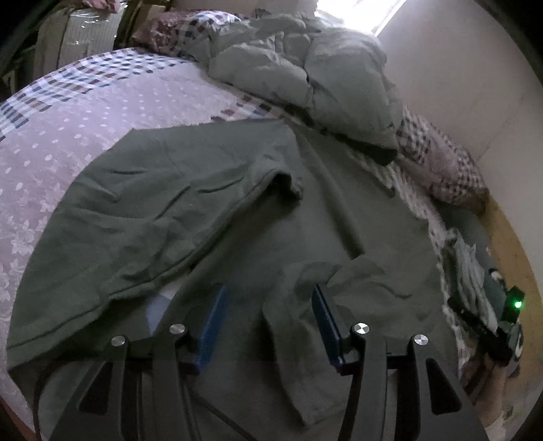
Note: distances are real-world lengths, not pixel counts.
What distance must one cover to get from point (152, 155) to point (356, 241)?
0.226 metres

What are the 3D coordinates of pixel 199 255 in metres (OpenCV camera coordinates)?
(-0.042, 0.012, 0.123)

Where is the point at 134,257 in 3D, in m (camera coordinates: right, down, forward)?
(-0.074, 0.012, 0.100)

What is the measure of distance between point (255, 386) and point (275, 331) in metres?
0.039

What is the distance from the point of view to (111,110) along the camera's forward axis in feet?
0.627

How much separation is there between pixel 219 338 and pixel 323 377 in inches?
3.03

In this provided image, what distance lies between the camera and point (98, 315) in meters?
0.077

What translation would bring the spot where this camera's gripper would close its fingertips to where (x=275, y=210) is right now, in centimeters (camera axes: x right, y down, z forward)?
(0.8, -5.7, 5.4)

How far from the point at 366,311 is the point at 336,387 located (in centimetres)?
6.7

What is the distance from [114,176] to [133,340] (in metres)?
0.112

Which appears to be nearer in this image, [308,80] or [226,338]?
[226,338]

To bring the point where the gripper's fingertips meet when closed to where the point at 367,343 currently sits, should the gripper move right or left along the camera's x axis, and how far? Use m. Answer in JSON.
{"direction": "right", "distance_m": 0.037}

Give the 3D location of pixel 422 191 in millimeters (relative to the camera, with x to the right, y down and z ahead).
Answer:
(739, -210, 777)

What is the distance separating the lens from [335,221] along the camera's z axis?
23.2 cm

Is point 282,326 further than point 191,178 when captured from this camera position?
No

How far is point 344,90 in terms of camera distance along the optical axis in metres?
0.338

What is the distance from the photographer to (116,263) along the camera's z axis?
0.305 ft

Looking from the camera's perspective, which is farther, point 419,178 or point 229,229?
point 419,178

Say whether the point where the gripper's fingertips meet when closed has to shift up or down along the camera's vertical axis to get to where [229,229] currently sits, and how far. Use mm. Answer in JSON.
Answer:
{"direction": "up", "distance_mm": 39}

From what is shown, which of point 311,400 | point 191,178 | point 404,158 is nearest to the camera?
point 311,400

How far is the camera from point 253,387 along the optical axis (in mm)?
103

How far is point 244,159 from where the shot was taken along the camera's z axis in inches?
8.51

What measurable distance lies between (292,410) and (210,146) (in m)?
0.252

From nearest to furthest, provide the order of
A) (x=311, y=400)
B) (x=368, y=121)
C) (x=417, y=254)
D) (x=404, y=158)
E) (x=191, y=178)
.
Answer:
(x=311, y=400) → (x=191, y=178) → (x=417, y=254) → (x=368, y=121) → (x=404, y=158)

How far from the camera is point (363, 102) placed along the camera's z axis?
1.116 feet

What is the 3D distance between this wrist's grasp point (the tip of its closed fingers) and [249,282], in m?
0.013

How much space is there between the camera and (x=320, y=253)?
0.591ft
